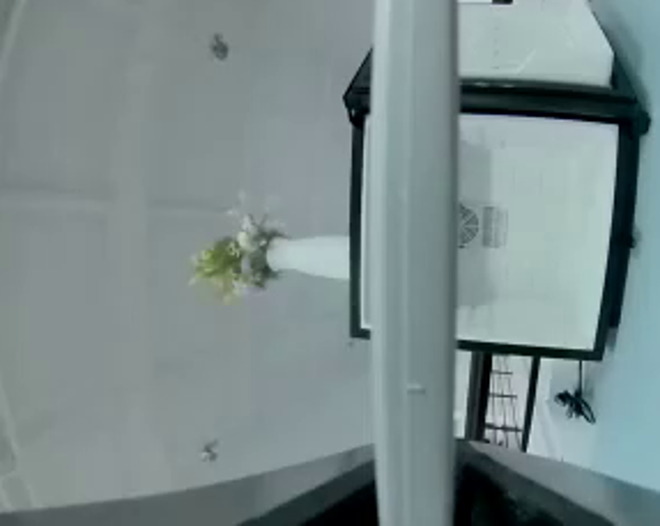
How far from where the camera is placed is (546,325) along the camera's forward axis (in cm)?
48.2

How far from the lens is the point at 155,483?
2.451 m

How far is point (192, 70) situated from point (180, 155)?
2.140ft

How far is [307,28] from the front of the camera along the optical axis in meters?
2.912

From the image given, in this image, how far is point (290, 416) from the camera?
3.618m

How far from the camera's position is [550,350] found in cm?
46.4

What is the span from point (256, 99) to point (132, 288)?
1.791 meters

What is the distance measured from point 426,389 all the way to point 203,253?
2.536ft

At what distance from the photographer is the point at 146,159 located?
2596 mm

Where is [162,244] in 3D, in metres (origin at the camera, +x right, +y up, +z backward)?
(-1.326, 0.143, -2.770)

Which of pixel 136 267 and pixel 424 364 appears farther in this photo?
pixel 136 267

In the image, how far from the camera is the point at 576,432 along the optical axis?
56.4 centimetres

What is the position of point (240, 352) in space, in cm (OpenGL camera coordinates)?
(-85.8, -82.8, -330.6)

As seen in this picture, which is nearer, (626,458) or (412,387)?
(412,387)

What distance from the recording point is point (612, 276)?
16.04 inches

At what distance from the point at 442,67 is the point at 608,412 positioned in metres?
0.633

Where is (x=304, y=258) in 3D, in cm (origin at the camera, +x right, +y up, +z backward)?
(-5.2, 0.9, -73.3)

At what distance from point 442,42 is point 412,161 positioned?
0.025 meters

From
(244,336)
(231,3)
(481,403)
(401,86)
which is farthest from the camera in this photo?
(244,336)

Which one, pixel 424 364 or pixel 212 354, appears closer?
pixel 424 364

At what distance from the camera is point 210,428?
2938 mm

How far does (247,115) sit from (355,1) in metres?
1.418

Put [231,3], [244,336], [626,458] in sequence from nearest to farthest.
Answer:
1. [626,458]
2. [231,3]
3. [244,336]
